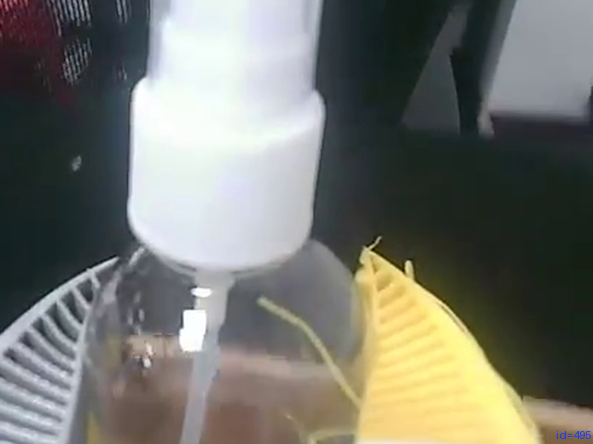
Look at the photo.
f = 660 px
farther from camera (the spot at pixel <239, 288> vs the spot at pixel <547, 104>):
spot at pixel <547, 104>
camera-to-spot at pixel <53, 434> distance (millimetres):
86
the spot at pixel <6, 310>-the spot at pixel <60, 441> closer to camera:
spot at pixel <60, 441>
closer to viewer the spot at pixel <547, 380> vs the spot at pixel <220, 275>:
spot at pixel <220, 275>
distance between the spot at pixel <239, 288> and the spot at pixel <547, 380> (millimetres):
202
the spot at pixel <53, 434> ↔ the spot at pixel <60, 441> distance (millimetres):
2
